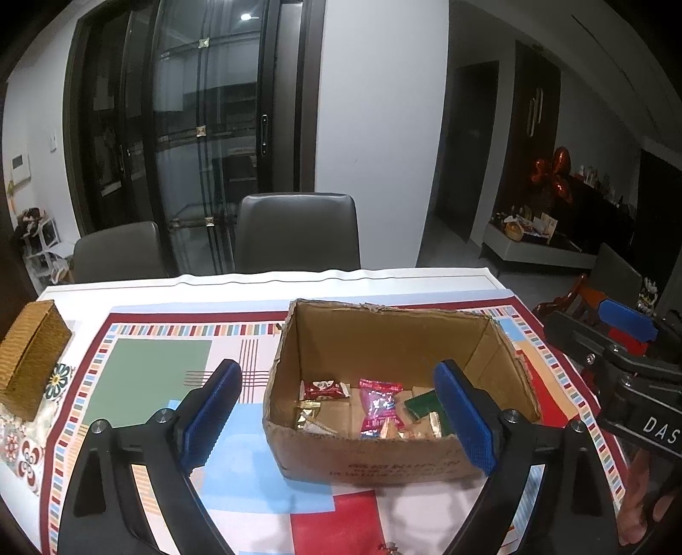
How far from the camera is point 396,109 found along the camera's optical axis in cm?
97.1

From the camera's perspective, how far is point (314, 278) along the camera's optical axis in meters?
0.585

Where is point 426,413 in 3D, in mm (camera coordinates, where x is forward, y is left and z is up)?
(300, -115, -159)

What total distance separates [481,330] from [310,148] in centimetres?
108.3

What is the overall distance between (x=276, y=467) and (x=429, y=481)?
18.0cm

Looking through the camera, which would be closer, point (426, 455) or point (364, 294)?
point (426, 455)

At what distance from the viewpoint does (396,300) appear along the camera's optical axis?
536 mm

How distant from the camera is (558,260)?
6.552 ft

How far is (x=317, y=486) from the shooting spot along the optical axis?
0.781 ft

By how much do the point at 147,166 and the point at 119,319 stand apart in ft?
3.682

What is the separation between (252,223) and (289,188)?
586 mm

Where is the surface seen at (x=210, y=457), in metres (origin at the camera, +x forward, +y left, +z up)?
(0.248, 0.158, -0.207)

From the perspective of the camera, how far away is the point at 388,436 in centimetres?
26.8

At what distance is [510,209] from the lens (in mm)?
2080

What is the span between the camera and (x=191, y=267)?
1.488 metres

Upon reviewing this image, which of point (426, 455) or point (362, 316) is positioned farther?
point (362, 316)

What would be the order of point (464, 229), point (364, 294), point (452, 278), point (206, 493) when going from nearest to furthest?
point (206, 493) < point (364, 294) < point (452, 278) < point (464, 229)

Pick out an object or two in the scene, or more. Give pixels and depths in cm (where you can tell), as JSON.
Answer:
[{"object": "open cardboard box", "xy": [396, 337], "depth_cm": 29.1}, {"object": "woven tan box", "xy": [31, 356]}, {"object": "pink packet", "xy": [377, 399], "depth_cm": 30.7}, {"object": "patterned tablecloth", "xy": [154, 363], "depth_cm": 35.1}, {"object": "red packet", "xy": [323, 389], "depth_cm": 32.1}]
